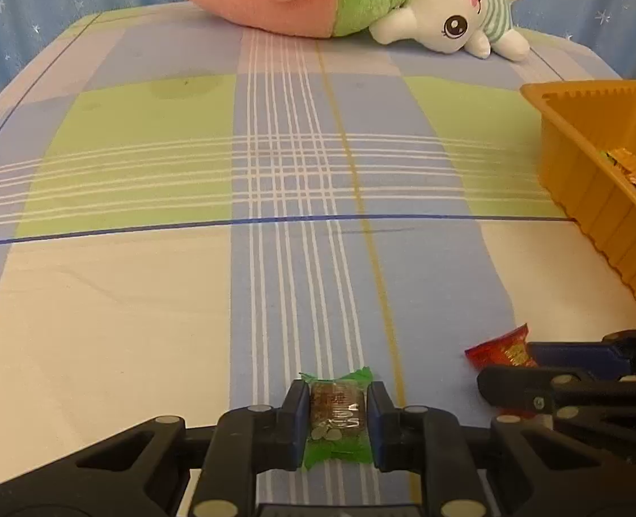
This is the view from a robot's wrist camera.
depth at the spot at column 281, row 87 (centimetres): 32.9
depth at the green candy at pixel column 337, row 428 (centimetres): 13.2
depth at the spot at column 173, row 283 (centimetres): 20.9
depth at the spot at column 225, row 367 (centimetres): 18.3
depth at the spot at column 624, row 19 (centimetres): 57.1
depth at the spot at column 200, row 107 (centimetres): 30.5
